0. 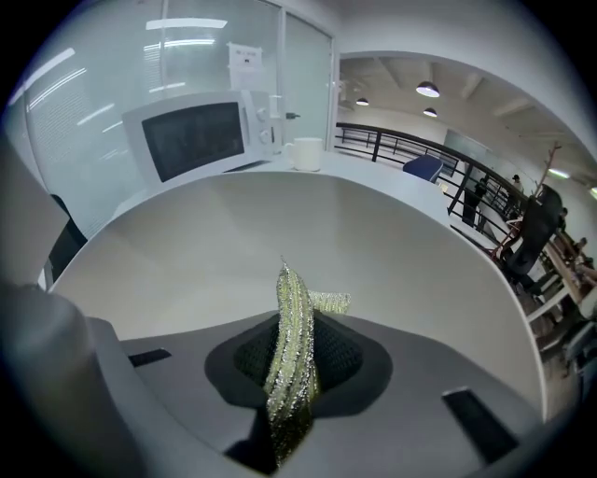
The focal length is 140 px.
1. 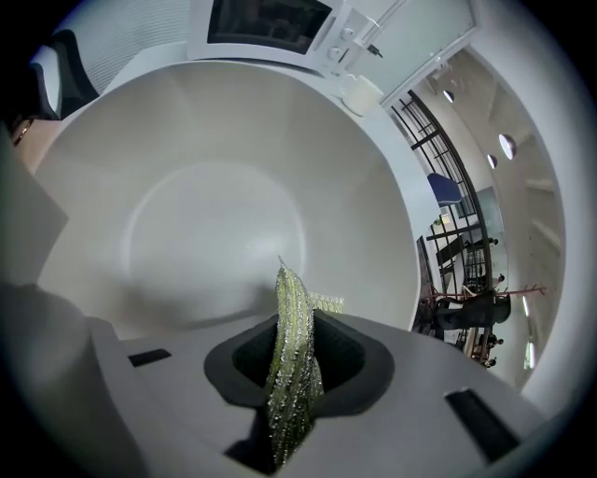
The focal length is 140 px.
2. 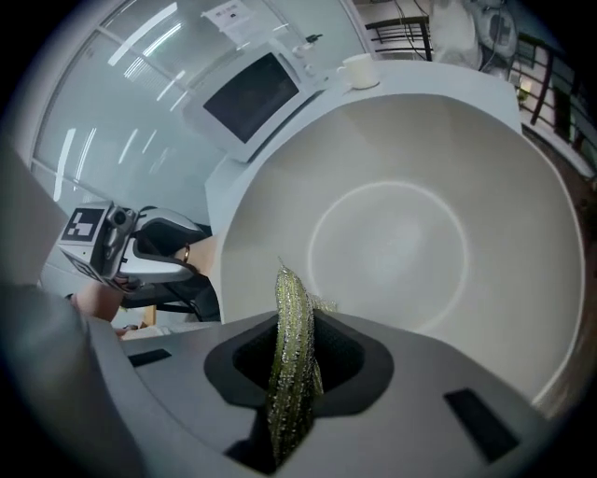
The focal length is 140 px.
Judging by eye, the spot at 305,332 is 7.6 cm from the camera.
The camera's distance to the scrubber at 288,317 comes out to 8.1 cm.
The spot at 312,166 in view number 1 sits 13.6 cm from the camera.
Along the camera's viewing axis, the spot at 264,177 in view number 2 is 16.5 cm out.
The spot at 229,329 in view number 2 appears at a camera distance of 6.2 cm.
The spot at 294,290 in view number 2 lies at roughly 9.3 cm from the camera.
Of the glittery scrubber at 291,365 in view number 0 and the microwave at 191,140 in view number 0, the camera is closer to the glittery scrubber.
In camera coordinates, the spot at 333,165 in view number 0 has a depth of 46.0 cm.
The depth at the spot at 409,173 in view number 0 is 92.3 cm.
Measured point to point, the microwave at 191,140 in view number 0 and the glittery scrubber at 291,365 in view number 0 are 47.4 cm apart.
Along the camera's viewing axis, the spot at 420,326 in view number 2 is 9.9 cm out.
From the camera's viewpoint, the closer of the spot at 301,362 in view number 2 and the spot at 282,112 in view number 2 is the spot at 301,362 in view number 2.
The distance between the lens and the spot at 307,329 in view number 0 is 7.7 cm.
